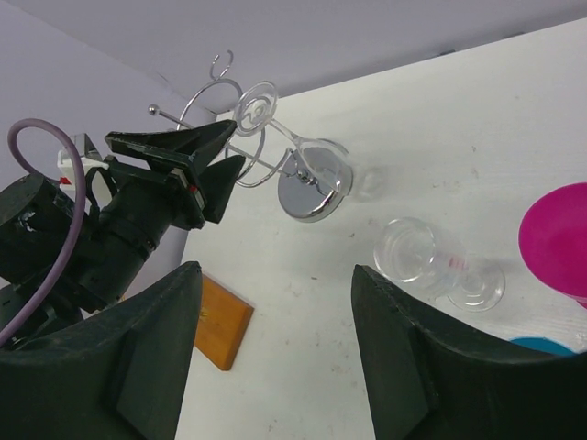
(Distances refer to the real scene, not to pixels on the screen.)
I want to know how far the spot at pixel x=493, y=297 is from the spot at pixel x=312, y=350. 268mm
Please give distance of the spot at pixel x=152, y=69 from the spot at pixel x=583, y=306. 824mm
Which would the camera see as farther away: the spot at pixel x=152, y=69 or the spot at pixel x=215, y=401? the spot at pixel x=152, y=69
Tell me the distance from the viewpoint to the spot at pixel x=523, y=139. 483mm
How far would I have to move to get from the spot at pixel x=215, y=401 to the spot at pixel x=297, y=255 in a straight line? 303mm
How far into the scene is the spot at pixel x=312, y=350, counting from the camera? 599mm
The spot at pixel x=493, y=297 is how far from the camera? 456mm
